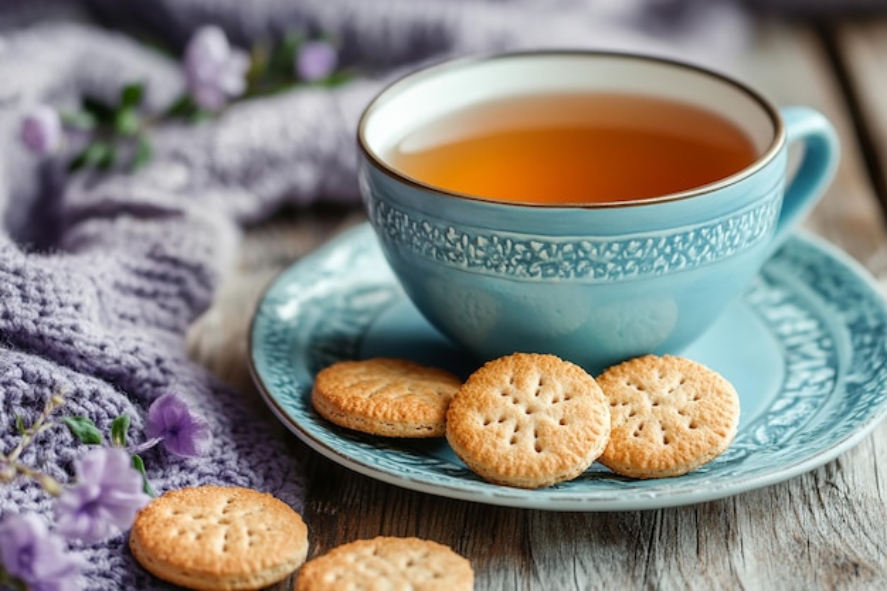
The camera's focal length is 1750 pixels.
Q1. the blue ceramic teacup near <584, 247> broader than 8 inches
Yes or no?
A1. No

Q2. Need to know how long the white rim of cup interior near <570, 54> is before moving on. No need to be exact.
A2. ~4 inches

Q3. Would a 2.9 inches slot accommodate the round cookie near <529, 421> widthwise? Yes or no?
A3. Yes

Q4. What's the z-distance of the purple flower near <101, 496> from the camera? No need to be exact.
A4. ~15 inches

Q5. What distance is the blue ceramic teacup near <584, 247> from the camera at? No need to be exact.
A5. ~16 inches

Q6. Measure the white rim of cup interior near <570, 54> to the blue ceramic teacup near <584, 247>, straight line. No need to be exact.
A6. ~4 inches

